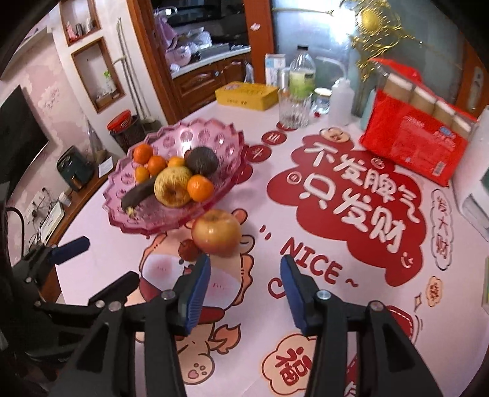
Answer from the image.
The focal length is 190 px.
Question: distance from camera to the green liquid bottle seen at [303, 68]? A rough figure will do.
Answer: Roughly 0.38 m.

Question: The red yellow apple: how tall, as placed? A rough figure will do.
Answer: Roughly 0.06 m.

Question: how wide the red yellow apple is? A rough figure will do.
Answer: Roughly 0.06 m.

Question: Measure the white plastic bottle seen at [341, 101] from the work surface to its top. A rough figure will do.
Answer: Roughly 0.12 m.

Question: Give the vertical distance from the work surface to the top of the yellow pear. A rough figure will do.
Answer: Roughly 0.07 m.

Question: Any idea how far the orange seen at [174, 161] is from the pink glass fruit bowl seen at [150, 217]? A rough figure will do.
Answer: Roughly 0.11 m.

